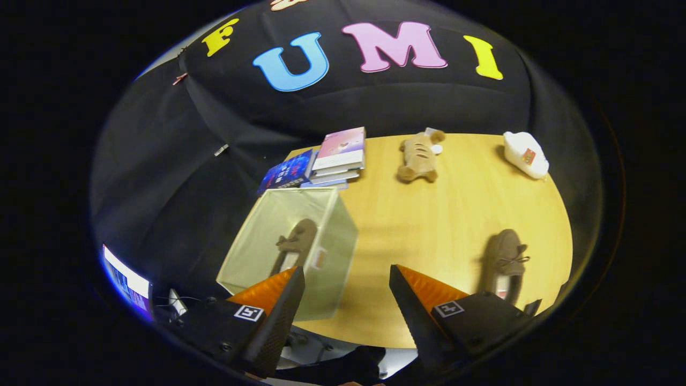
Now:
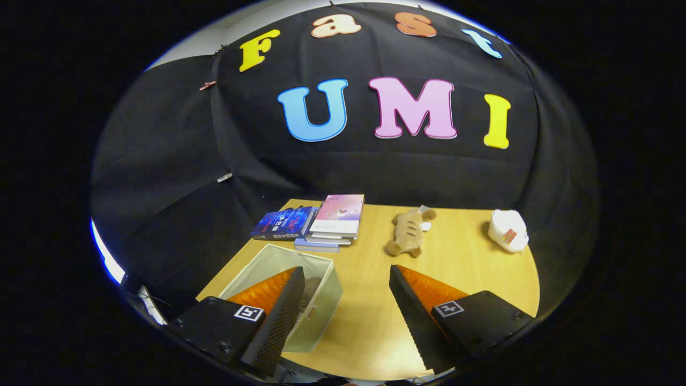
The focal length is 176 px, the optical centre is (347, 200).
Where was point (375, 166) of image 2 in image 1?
[369, 100]
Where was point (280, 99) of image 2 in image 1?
[255, 63]
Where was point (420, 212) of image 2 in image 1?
[427, 134]
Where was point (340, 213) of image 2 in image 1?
[341, 146]
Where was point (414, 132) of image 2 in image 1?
[401, 63]
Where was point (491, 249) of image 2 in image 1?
[512, 172]
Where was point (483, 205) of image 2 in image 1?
[492, 130]
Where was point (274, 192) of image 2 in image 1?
[274, 150]
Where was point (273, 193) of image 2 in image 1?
[274, 151]
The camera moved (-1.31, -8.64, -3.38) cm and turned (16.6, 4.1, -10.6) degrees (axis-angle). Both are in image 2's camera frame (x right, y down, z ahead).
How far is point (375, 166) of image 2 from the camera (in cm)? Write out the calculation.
In image 1: (369, 100)
Lens distortion: too large to triangulate
Depth: about 78.2 cm
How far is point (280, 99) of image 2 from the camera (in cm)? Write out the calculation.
In image 1: (255, 63)
Lens distortion: too large to triangulate
Depth: about 67.7 cm
